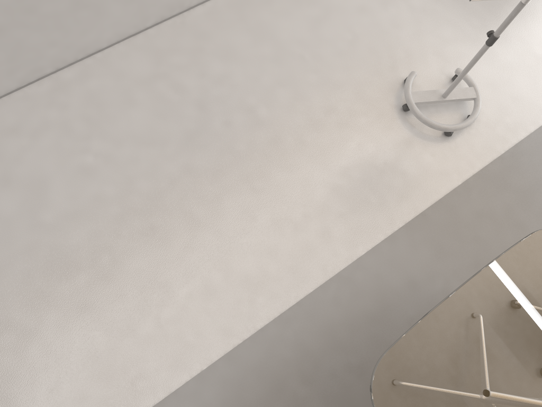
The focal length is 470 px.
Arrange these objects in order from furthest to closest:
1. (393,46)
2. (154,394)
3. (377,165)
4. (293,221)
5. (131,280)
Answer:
(393,46), (377,165), (293,221), (131,280), (154,394)

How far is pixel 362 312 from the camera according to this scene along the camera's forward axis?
2.76 metres

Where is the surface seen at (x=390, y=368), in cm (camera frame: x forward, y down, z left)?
(198, 69, -50)

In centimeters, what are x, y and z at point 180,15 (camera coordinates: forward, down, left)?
(332, -133, 64)

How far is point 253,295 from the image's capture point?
8.95 feet

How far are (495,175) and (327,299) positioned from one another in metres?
1.46

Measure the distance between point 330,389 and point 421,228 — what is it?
1136mm

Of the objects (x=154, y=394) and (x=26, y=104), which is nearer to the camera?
(x=154, y=394)

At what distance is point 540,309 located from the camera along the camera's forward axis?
213 cm

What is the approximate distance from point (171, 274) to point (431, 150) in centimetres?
189

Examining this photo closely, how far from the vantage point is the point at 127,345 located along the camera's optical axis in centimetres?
257

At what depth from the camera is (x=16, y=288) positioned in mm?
2598

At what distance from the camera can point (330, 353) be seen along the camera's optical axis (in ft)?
8.75

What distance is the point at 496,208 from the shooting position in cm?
309

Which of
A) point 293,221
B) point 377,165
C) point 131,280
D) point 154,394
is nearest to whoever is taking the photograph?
point 154,394

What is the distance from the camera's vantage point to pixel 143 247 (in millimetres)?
2751

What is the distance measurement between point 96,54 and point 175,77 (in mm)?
550

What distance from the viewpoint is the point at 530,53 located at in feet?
11.7

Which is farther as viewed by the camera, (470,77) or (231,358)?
(470,77)

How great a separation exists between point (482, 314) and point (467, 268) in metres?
0.88

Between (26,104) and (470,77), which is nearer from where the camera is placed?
(26,104)

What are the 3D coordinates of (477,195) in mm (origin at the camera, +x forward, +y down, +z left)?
(3103, -51, -1363)

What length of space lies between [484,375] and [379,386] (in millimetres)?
470
